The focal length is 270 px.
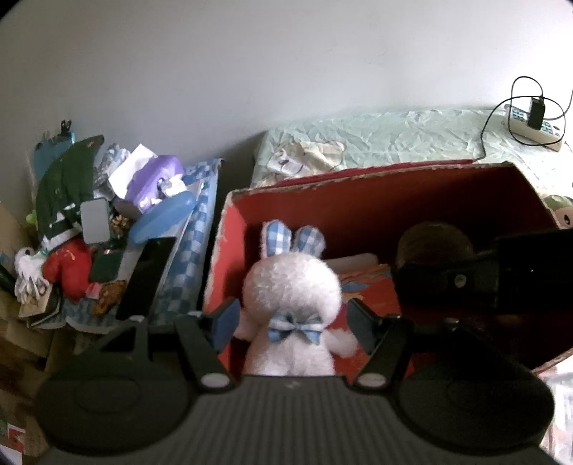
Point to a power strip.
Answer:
(551,138)

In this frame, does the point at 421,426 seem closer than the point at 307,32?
Yes

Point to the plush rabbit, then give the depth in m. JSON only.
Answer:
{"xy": [292, 286], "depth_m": 0.178}

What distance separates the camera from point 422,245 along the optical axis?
0.246 metres

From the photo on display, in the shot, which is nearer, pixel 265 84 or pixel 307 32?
pixel 307 32

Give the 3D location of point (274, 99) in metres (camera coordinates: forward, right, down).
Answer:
(0.541, -0.046, -0.308)

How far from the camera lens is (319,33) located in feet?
1.385

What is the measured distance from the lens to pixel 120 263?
419mm

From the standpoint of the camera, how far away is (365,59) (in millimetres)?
461

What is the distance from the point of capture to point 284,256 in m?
0.198

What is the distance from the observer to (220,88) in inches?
20.29

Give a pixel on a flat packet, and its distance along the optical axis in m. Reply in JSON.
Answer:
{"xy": [368, 286], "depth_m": 0.240}

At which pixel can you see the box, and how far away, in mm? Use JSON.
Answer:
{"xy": [376, 186], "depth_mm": 226}

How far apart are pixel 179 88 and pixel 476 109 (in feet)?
2.398

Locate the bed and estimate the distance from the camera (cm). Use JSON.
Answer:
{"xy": [394, 139], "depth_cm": 46.9}

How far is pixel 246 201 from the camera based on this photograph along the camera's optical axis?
23.8 centimetres

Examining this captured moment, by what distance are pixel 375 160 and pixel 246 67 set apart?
0.337m

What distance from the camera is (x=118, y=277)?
0.398 metres

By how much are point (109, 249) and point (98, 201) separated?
0.110 m

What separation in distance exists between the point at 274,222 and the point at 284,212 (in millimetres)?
14

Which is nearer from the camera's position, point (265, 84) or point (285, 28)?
point (285, 28)

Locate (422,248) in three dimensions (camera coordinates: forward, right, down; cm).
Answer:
(24.5, 12.7, 1.1)
